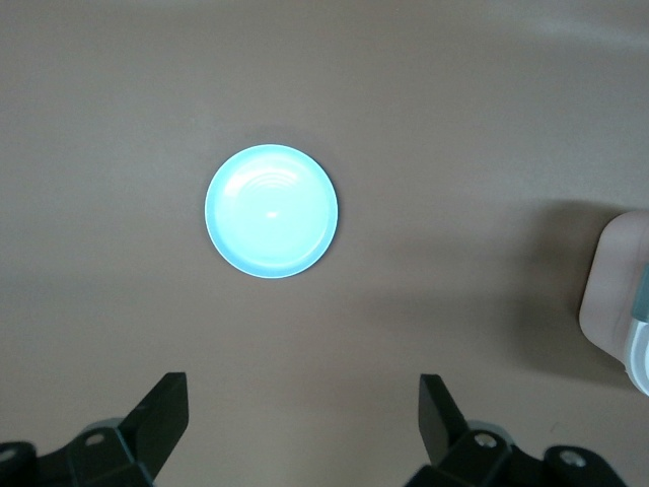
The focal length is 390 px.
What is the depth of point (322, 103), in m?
0.543
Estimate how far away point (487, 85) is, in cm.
53.4
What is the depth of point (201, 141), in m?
0.554
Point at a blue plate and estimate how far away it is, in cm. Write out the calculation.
Location: (271, 205)
Endpoints: (205, 211), (337, 211)
Span in pixels = 337 - 205 = 132 px
True span ~ 18.4 cm
Distance = focal length * true span / span in pixels = 390 * 18.4 / 132 = 54.4 cm
